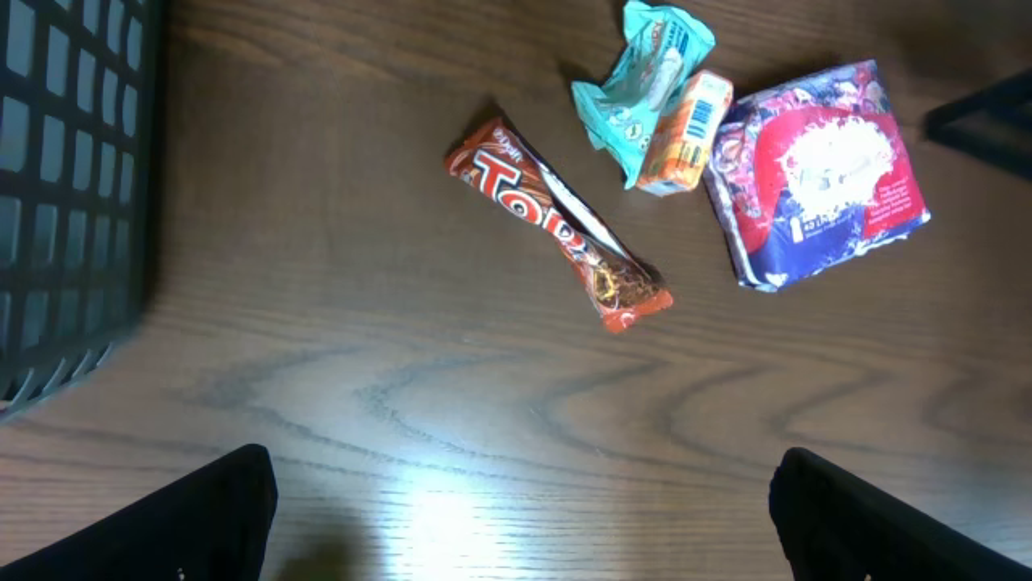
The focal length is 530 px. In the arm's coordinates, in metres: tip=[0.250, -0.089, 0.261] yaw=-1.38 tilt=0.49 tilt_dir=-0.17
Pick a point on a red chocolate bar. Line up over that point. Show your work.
Red chocolate bar: pixel (492, 162)
Going straight down, the gripper lands at: (445, 340)
Error right in the picture ~ 0.026 m
Error up in the picture ~ 0.114 m
Picture right, in the arm's axes = (cos(yaw), sin(yaw)) = (cos(-1.38), sin(-1.38)) = (0.190, -0.982)
Picture up, in the arm's axes = (-sin(yaw), cos(yaw)) = (0.982, 0.190)
Move = error right * picture right + error up * picture up = 0.026 * (0.190, -0.982) + 0.114 * (0.982, 0.190) = (0.117, -0.004) m
Target = tip + move = (0.250, -0.089) + (0.117, -0.004) = (0.367, -0.093) m
Length of the move = sqrt(0.117**2 + (-0.004)**2) = 0.117 m
Lined up before moving (within 0.02 m)? 0.117 >= 0.02, so no
